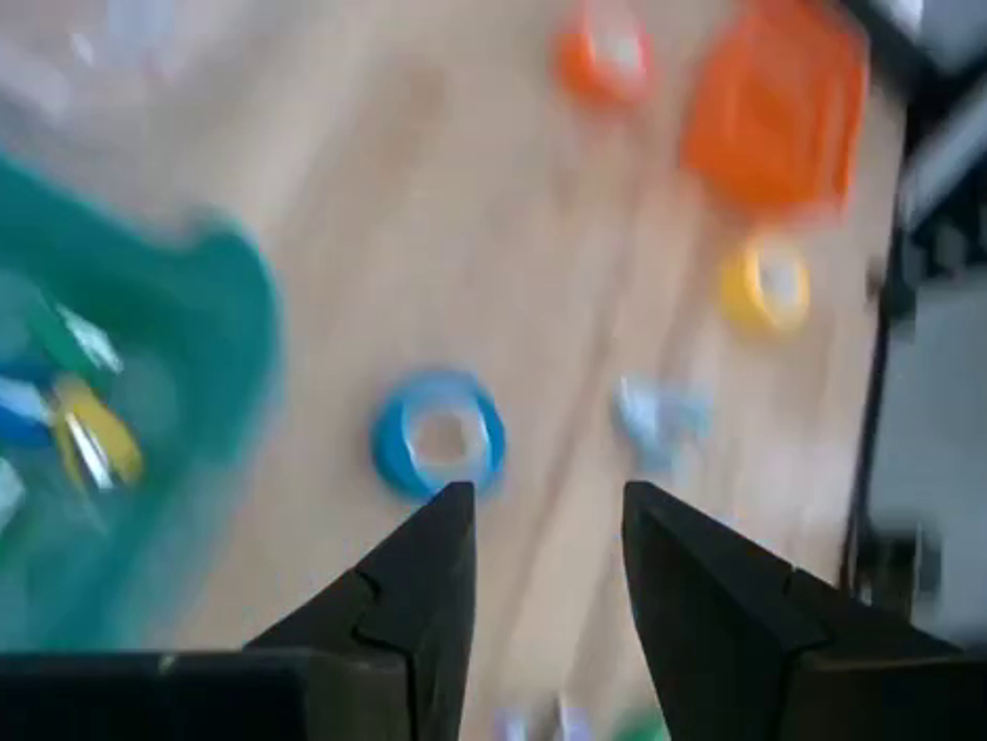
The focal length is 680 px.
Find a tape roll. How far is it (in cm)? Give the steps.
Location: (438, 443)
Edges: (373, 443), (502, 423)
Apparent span = √((502 − 373)² + (443 − 423)²) = 131 px
True span ≈ 6.3 cm
Distance = focal length × true span ÷ apparent span = 680 × 6.3 ÷ 131 = 32.7 cm
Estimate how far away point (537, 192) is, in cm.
40.3
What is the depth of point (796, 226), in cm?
50.5
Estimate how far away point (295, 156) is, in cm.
34.0
